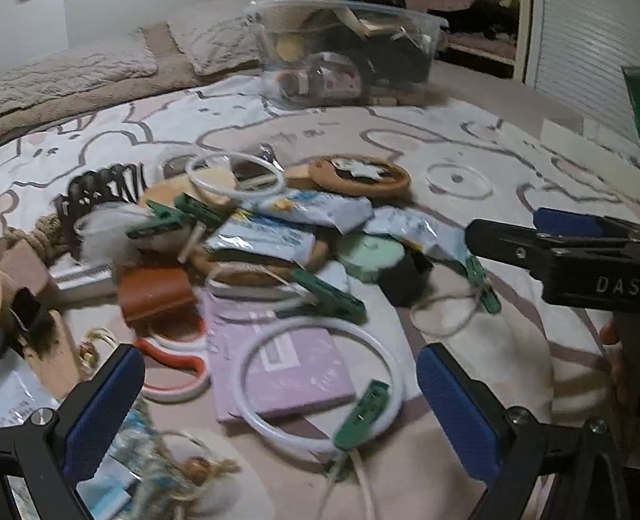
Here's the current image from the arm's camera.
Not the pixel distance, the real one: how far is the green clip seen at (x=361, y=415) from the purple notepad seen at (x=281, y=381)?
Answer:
4.4 centimetres
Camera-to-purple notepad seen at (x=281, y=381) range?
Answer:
14.8 centimetres
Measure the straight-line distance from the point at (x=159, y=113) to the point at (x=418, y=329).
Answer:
57.9 centimetres
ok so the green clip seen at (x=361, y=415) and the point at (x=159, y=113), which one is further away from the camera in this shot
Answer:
the point at (x=159, y=113)
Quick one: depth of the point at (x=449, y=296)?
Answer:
20.5 centimetres
